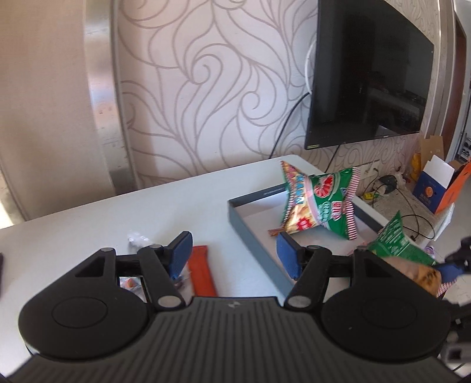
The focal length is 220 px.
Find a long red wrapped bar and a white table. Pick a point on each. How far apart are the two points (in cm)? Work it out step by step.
Long red wrapped bar: at (201, 274), depth ~ 24.1 cm
White table: at (117, 218), depth ~ 33.0 cm
Offset across the image ~ 16.5 cm
Depth offset = 33.0 - 24.1 = 8.9 cm
Straight-line distance = sqrt(offset across the image**2 + depth offset**2) = sqrt(16.5**2 + 8.9**2) = 18.7 cm
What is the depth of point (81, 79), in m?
0.301
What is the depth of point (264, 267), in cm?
25.2
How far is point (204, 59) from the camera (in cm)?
43.1
